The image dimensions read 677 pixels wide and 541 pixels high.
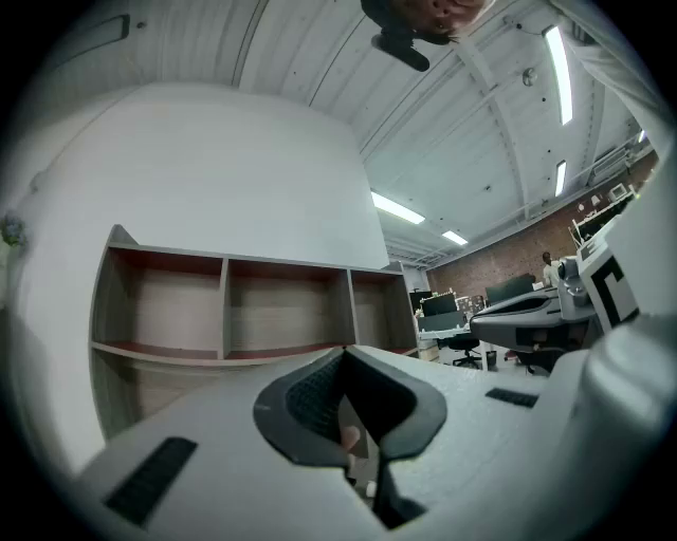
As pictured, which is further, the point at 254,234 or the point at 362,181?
the point at 362,181

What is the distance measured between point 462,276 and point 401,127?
4770 mm

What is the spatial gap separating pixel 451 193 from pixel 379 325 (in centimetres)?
299.0

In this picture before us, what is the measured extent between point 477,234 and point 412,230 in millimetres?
2293

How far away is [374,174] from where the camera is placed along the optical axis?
2.002 meters

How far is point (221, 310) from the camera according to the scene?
26.7 cm

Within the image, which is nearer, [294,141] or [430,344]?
[294,141]

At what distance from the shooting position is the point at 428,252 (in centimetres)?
449.9

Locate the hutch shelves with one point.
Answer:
(229,312)

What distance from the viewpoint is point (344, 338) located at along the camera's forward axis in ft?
1.426

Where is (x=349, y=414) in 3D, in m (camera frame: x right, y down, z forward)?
(0.031, 0.426, 0.374)

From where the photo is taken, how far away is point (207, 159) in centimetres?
47.0

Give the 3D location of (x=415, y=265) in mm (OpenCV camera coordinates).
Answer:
(2434, -130, 4832)

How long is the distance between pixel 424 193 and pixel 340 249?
2553mm

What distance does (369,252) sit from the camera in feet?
2.413

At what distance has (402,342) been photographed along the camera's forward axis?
54.7cm

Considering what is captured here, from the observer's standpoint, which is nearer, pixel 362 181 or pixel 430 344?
pixel 362 181

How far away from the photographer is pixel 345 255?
2.148 ft
